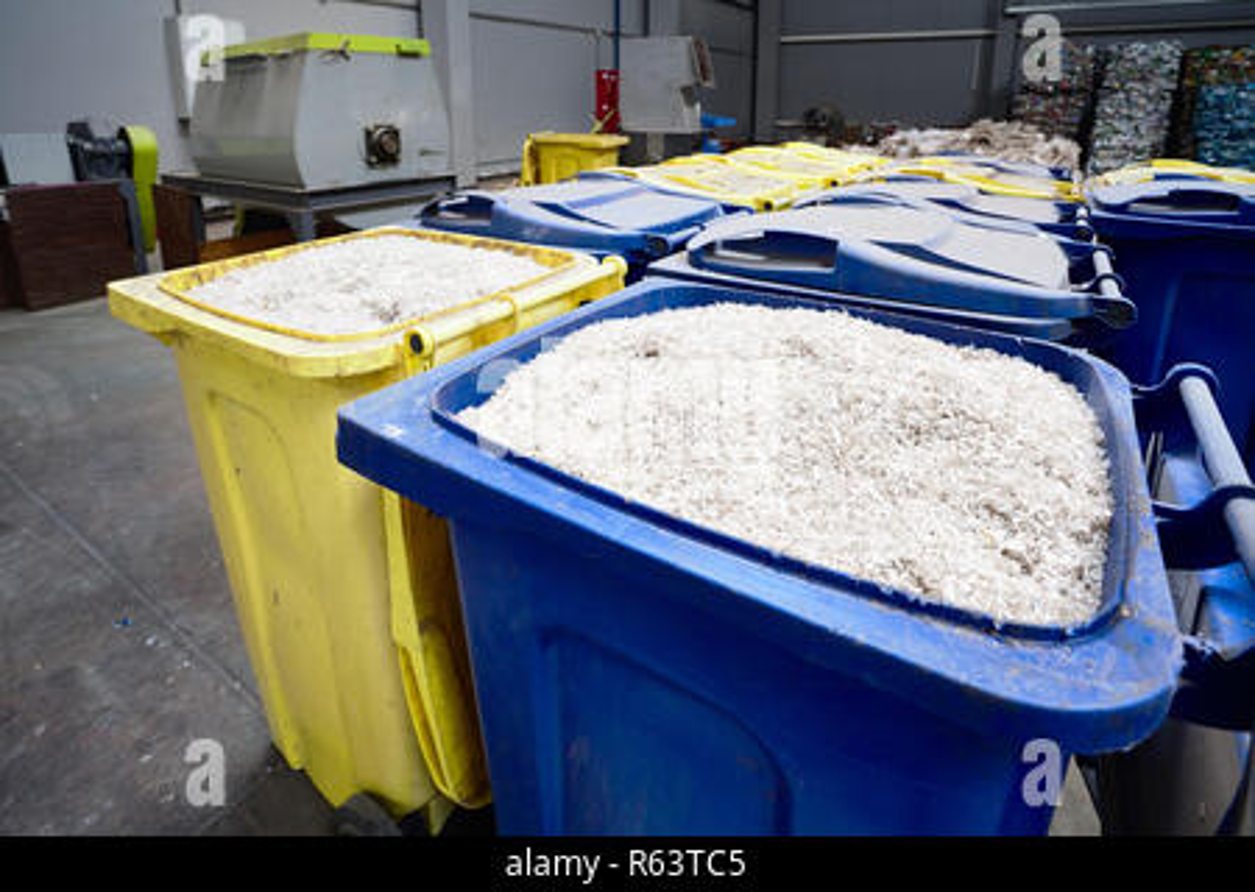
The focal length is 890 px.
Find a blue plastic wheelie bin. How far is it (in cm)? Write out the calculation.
Position in the image: (757, 639)
Edge pixels: (347, 464), (1158, 723)
Span in the image = √((1158 − 347)² + (723 − 464)²) = 851 px
Actual span ≈ 63.7 cm
Depth = focal length × actual span / span in the image = 890 × 63.7 / 851 = 66.6 cm
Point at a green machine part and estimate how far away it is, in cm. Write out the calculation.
Position in the image: (143, 177)
Edge pixels: (138, 126), (151, 249)
Span in the image = √((151 − 138)² + (249 − 126)²) = 124 px
Actual span ≈ 56.7 cm
Depth = focal length × actual span / span in the image = 890 × 56.7 / 124 = 407.0 cm
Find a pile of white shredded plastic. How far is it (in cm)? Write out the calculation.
Position in the image: (835, 450)
Edge pixels: (511, 372), (1108, 517)
Span in the image = √((1108 − 511)² + (517 − 372)²) = 614 px
Actual span ≈ 54.6 cm
Depth = focal length × actual span / span in the image = 890 × 54.6 / 614 = 79.1 cm
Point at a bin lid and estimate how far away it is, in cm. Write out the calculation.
Position in the image: (907, 257)
Edge pixels: (701, 235), (1130, 308)
Span in the image = √((1130 − 701)² + (308 − 235)²) = 435 px
Actual span ≈ 56.8 cm
Depth = focal length × actual span / span in the image = 890 × 56.8 / 435 = 116.2 cm
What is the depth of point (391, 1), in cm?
573.2
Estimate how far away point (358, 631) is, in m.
1.038
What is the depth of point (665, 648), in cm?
69.3
